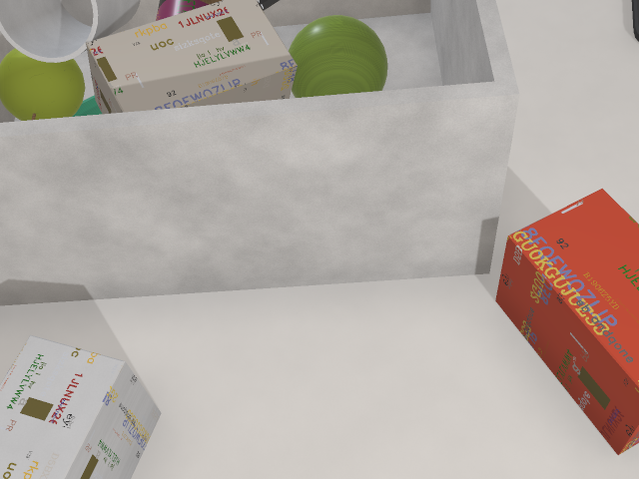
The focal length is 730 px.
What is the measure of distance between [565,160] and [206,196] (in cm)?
29.1

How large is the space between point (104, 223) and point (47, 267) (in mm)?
71

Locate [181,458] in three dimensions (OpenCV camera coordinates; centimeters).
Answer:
(-8.6, 13.7, 45.7)

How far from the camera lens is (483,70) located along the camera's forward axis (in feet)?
1.359

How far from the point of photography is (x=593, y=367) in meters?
0.411

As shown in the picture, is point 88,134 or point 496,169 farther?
point 496,169

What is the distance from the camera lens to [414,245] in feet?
1.589

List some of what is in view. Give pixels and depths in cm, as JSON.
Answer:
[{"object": "box", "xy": [193, 61], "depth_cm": 46.6}]

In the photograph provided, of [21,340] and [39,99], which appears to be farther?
[39,99]

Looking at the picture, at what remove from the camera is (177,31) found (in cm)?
47.3

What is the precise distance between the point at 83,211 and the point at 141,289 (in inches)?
3.68

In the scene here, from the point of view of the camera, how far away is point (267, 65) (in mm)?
475

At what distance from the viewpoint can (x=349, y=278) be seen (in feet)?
1.692

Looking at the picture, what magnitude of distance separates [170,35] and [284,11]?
9.05 inches

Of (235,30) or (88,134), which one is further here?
(235,30)

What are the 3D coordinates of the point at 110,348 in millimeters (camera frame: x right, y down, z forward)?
(-145, 76, 508)

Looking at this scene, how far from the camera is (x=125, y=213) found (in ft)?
1.479

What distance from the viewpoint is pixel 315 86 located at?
560 millimetres
